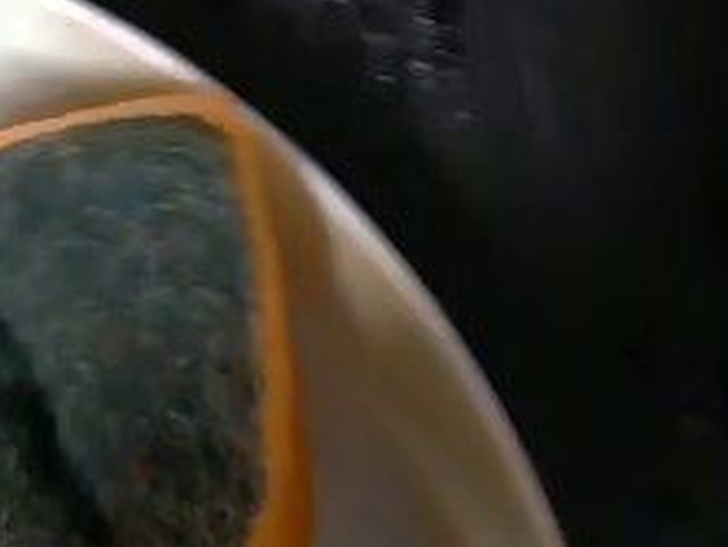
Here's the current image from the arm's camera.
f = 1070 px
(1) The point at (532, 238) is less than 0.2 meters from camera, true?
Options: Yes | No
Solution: Yes
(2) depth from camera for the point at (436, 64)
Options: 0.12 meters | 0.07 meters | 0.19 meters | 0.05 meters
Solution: 0.12 meters
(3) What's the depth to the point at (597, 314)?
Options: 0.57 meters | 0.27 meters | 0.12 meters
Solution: 0.12 meters
